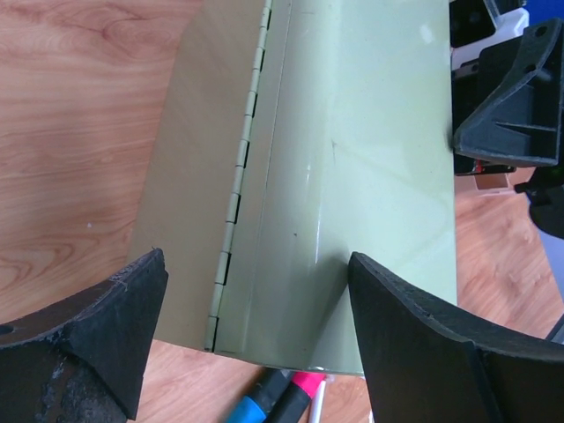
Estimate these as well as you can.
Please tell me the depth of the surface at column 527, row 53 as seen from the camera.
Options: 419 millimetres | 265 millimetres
265 millimetres
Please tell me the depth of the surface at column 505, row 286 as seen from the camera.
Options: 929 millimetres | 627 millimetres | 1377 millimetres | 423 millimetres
627 millimetres
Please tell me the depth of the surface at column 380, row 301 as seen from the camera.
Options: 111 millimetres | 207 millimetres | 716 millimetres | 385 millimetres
111 millimetres
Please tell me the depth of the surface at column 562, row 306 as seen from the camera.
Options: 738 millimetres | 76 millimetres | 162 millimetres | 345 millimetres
738 millimetres
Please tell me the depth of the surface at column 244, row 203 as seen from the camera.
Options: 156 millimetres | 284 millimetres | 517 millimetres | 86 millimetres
156 millimetres
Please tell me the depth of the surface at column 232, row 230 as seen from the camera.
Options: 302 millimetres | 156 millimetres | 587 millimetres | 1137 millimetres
156 millimetres
